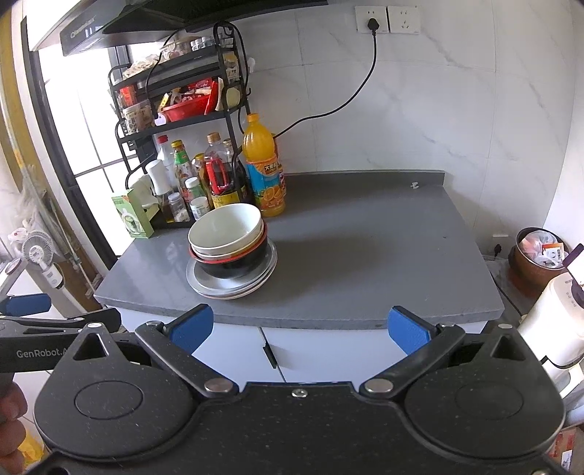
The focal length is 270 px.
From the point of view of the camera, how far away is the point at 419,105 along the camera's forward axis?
620 millimetres

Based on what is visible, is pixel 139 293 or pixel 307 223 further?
pixel 307 223

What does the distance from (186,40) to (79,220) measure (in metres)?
1.19

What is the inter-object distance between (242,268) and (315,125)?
0.46m

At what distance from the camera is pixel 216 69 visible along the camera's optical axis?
54.4cm

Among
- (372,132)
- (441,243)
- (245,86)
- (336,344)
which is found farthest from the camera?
(372,132)

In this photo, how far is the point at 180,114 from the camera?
57.1 centimetres

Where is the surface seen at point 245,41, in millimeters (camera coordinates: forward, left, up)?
(574, 146, 548)

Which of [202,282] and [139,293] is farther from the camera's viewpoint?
[139,293]

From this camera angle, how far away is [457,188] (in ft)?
2.43

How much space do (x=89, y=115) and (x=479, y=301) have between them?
135.3 centimetres

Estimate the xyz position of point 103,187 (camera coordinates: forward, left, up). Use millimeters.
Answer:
(951, 866, 247)

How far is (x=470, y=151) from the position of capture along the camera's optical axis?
664 millimetres

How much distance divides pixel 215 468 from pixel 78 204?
1551 millimetres

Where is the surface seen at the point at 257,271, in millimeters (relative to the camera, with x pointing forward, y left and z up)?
(501, 78, -52)

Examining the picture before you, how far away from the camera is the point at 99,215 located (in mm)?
1052

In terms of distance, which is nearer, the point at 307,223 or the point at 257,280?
the point at 257,280

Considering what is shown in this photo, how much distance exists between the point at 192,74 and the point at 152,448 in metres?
0.76

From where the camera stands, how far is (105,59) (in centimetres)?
61.1

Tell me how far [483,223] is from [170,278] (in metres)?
0.98

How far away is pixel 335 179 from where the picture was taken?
0.79m

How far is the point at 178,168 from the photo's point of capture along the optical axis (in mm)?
700

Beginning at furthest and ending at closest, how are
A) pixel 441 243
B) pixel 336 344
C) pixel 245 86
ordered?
pixel 245 86, pixel 441 243, pixel 336 344
